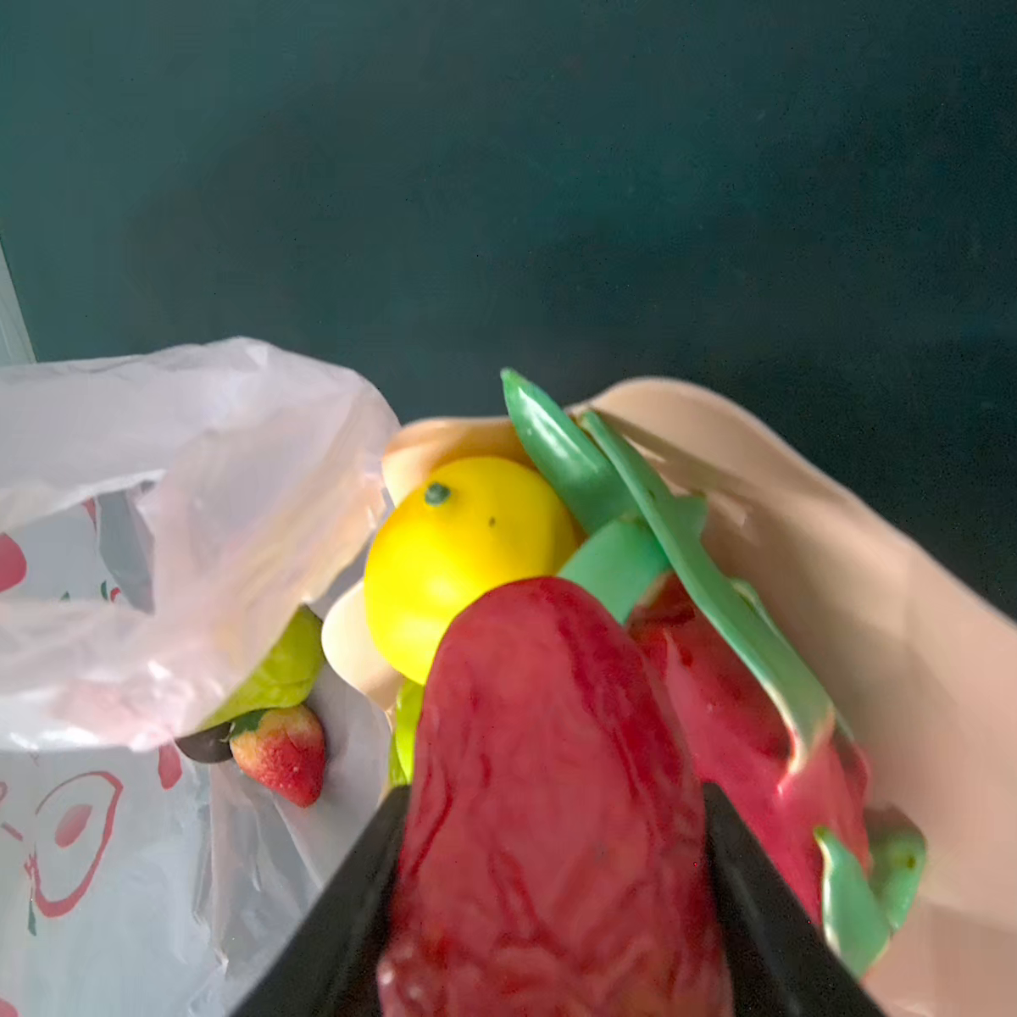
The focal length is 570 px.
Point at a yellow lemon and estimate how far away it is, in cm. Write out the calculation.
Location: (479, 531)
Edge pixels: (369, 627), (544, 480)
Apparent size = sqrt((544 - 369)**2 + (627 - 480)**2) = 229 px
Real size ~ 6.6 cm
Distance from the camera = focal length * real size / apparent size = 570 * 6.6 / 229 = 16.4 cm
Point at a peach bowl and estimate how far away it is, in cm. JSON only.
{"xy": [1004, 757], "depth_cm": 13.4}
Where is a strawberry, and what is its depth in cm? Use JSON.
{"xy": [275, 739], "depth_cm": 36.3}
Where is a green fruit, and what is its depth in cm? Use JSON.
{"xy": [281, 680], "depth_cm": 33.1}
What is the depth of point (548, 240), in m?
0.214
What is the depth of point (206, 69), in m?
0.307
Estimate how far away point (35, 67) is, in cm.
41.7
